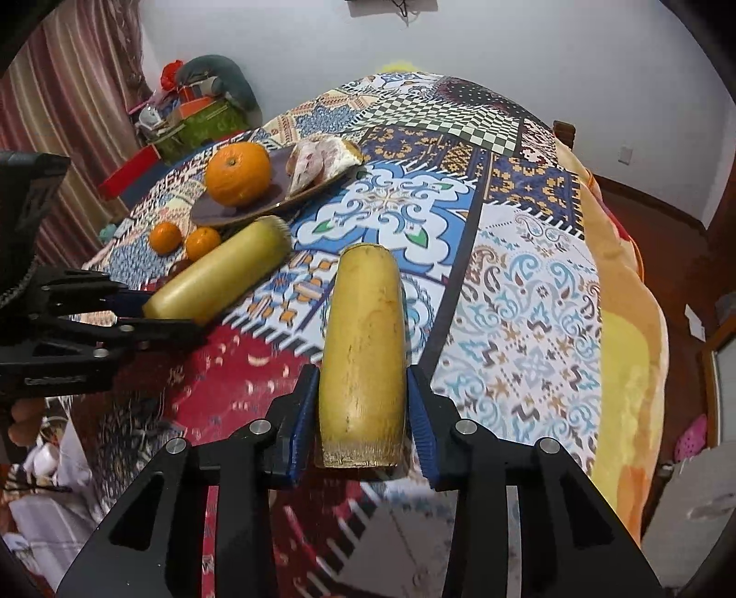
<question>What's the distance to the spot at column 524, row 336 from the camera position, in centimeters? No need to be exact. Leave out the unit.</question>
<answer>14</answer>
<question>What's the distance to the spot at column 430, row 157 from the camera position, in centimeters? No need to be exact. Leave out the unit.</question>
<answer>25</answer>
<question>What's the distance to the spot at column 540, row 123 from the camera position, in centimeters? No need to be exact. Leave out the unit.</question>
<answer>37</answer>
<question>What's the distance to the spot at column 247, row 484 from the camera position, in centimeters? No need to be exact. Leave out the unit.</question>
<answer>6</answer>
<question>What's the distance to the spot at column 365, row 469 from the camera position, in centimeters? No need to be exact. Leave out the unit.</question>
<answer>10</answer>
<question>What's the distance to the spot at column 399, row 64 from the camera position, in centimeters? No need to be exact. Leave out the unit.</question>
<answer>100</answer>
